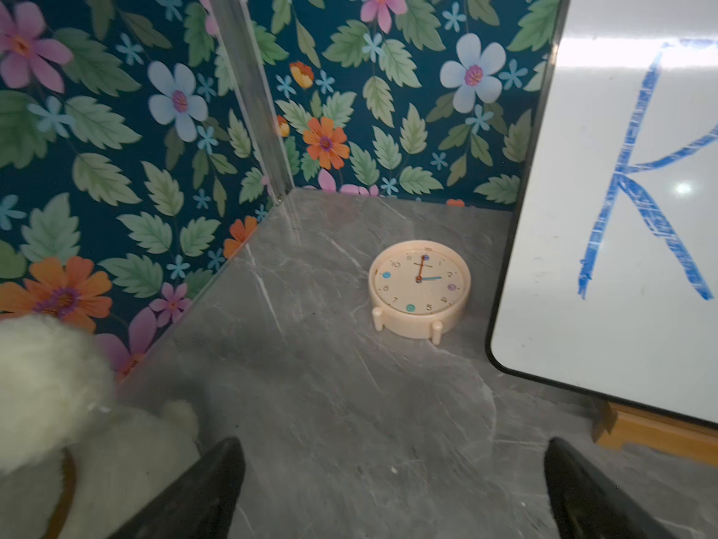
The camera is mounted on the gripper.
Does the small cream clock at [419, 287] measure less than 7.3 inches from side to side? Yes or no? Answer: yes
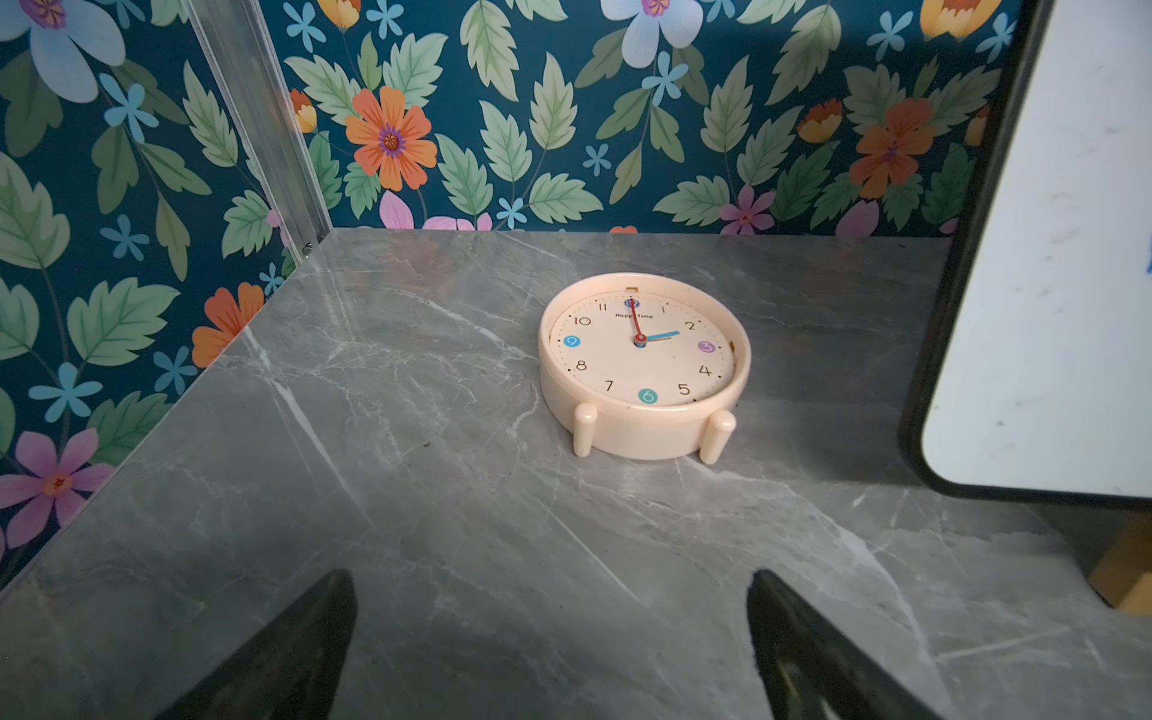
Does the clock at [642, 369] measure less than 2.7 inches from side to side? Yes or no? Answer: no
